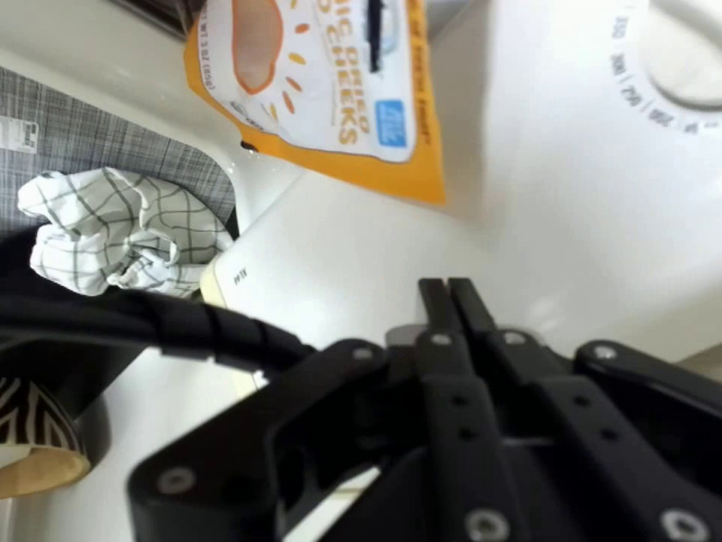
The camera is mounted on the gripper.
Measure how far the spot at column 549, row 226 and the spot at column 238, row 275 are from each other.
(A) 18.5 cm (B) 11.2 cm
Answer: A
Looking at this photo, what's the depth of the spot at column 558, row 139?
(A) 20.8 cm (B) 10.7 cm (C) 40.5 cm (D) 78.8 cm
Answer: A
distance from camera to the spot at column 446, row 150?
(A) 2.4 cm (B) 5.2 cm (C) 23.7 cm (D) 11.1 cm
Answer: C
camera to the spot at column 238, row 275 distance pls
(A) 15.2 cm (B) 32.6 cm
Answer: B
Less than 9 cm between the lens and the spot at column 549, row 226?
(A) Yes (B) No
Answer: B
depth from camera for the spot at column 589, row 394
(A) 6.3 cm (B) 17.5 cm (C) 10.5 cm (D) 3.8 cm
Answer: C
